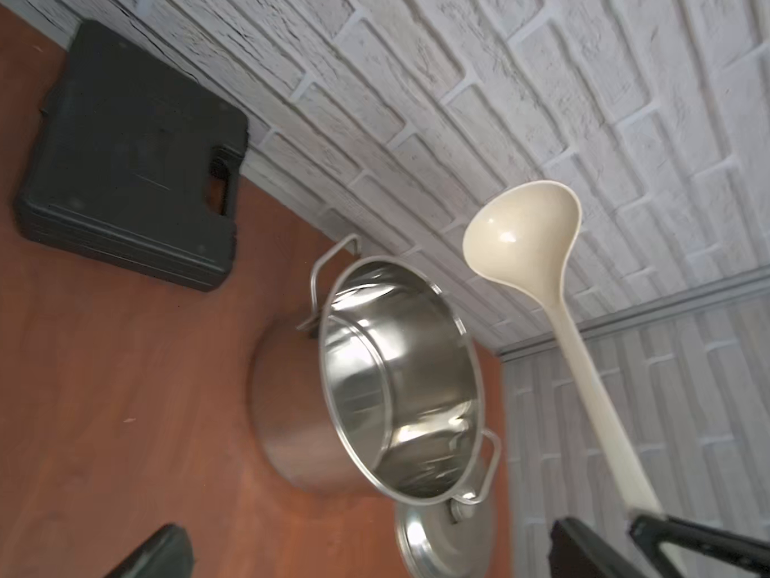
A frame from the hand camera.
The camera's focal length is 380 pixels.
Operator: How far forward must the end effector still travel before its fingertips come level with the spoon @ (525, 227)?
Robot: about 341 mm
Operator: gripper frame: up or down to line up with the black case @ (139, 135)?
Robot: up
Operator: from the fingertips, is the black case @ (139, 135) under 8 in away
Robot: no
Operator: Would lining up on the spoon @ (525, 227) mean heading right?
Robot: yes
